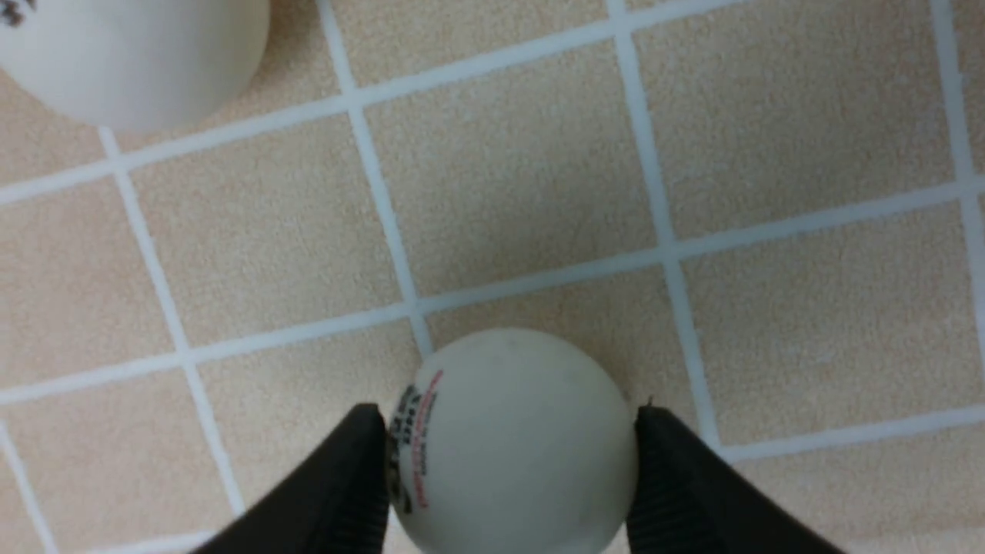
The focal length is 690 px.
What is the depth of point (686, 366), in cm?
12.5
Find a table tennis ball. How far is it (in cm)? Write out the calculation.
Pixel: (511, 474)
Endpoints: (389, 441), (635, 441)
Span in pixels = 635 − 389 = 246 px
Real span ≈ 3.7 cm
Depth = focal length × real span ÷ span in pixels = 690 × 3.7 ÷ 246 = 10.4 cm
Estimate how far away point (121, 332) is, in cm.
13.7
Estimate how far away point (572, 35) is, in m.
0.12
